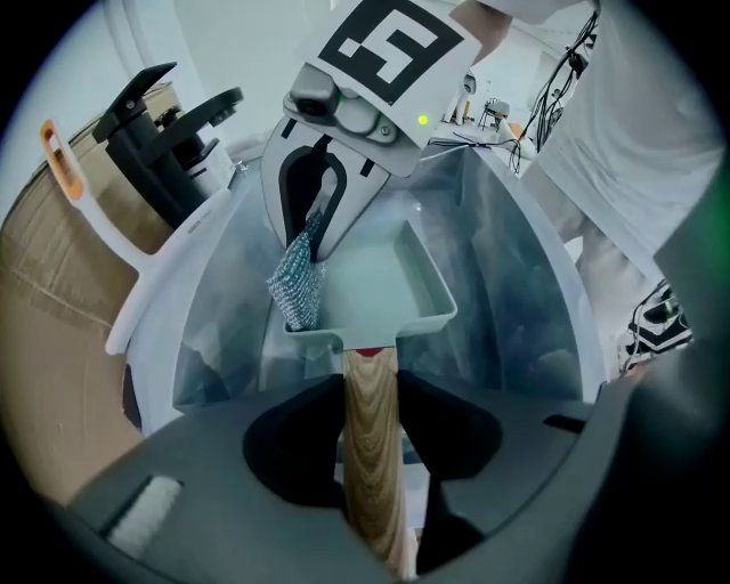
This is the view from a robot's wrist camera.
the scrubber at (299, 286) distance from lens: 5.4 inches.
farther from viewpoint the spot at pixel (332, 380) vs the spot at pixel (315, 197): The spot at pixel (315, 197).
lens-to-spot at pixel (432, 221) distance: 11.9 inches.
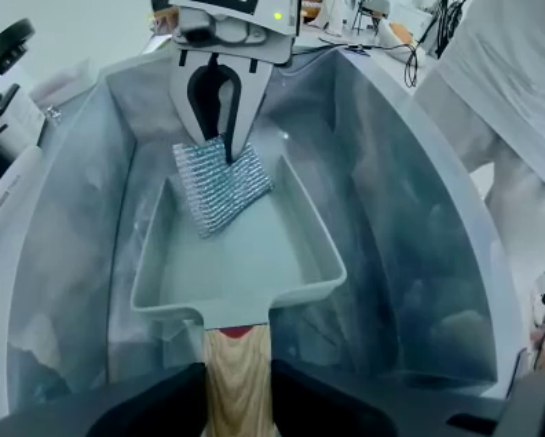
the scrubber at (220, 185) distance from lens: 8.0 inches.
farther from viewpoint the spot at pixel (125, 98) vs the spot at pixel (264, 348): The spot at pixel (125, 98).
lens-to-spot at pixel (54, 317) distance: 4.0 inches.
